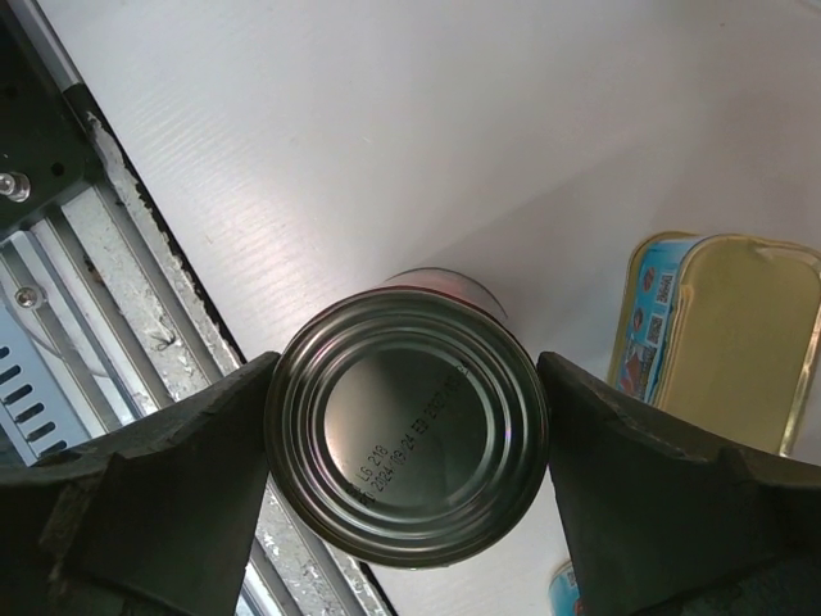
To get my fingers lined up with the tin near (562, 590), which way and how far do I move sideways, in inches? Right by 3 inches.
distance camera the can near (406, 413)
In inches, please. 5 inches.
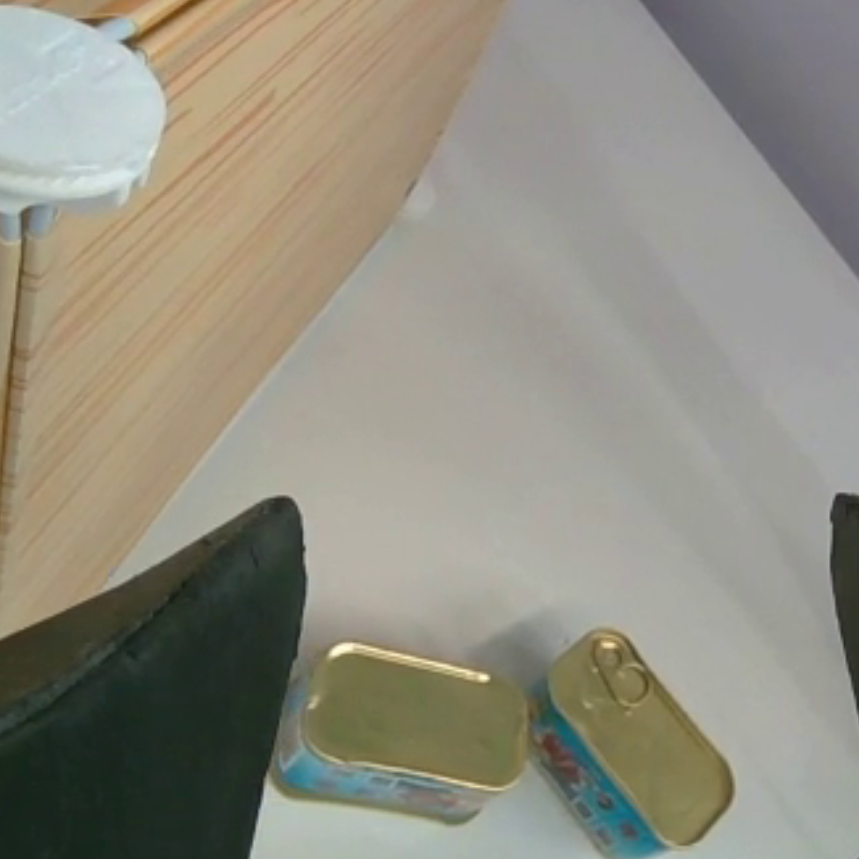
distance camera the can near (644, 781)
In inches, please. 18 inches.
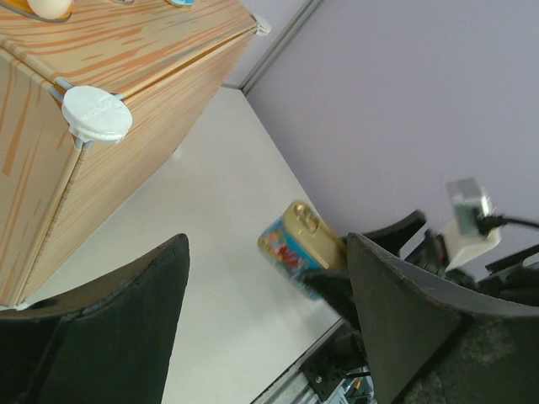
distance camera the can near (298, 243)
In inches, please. 13 inches.
